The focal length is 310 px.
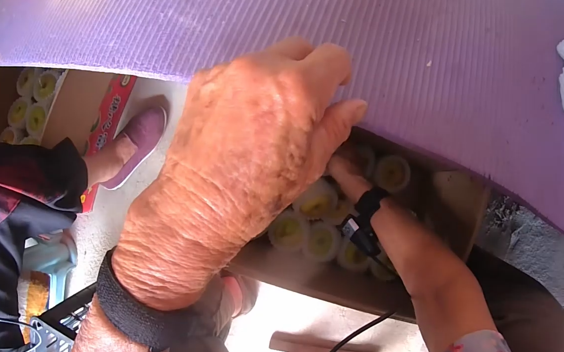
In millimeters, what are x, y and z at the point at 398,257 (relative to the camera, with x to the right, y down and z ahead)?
(139, 94, 335)

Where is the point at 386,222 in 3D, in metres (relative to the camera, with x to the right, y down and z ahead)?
(0.132, 0.056, 0.366)

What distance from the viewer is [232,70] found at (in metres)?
0.12

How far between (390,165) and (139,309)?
559 millimetres

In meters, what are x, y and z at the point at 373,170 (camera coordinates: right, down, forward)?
(0.182, -0.015, 0.592)

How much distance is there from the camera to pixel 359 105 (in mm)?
162

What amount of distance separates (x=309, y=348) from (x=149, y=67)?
63.7cm

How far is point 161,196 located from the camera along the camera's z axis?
12.9 centimetres

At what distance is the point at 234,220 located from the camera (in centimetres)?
12.6

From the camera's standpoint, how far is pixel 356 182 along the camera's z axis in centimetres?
43.3

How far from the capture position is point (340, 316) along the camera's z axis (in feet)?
2.11

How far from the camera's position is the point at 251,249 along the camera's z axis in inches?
23.29

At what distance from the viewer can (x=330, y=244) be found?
22.99 inches

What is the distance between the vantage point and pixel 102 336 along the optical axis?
123mm
